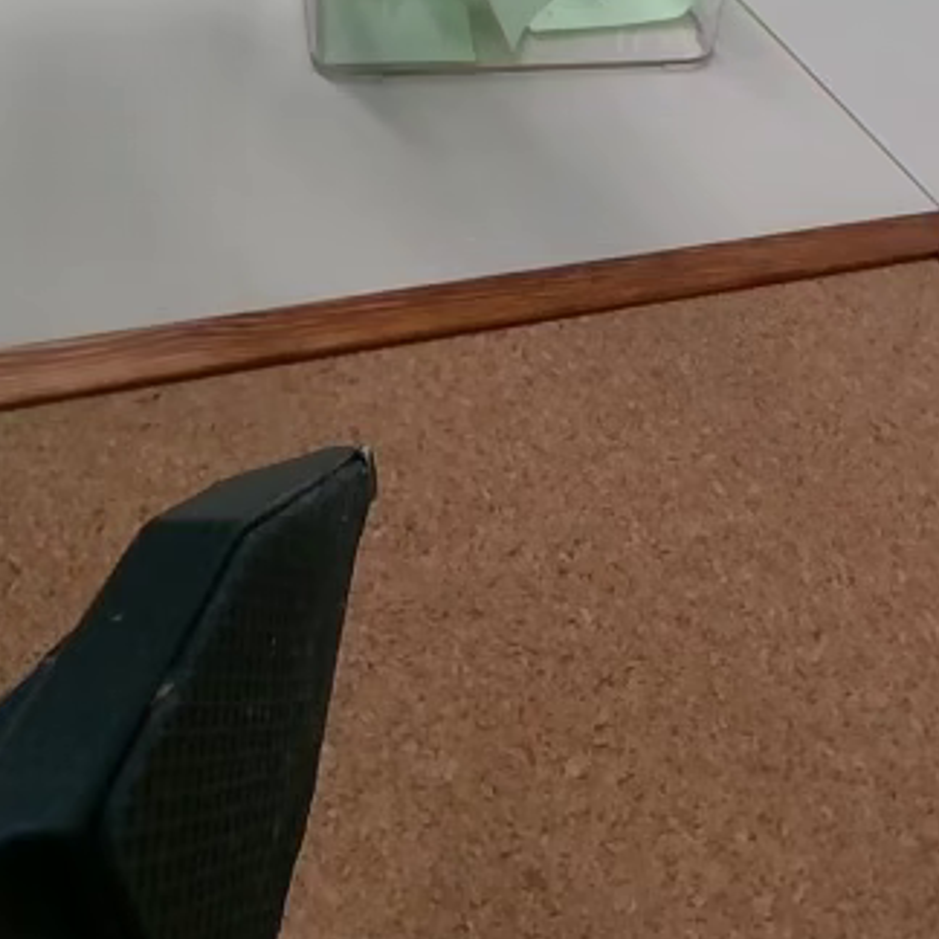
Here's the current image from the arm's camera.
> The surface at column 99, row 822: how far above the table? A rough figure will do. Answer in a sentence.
The surface at column 99, row 822 is 15 cm above the table.
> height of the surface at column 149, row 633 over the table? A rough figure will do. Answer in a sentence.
Relative to the table, the height of the surface at column 149, row 633 is 15 cm.
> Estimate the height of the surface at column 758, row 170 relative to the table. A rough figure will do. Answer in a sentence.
Measured up from the table, the surface at column 758, row 170 is at 0 cm.
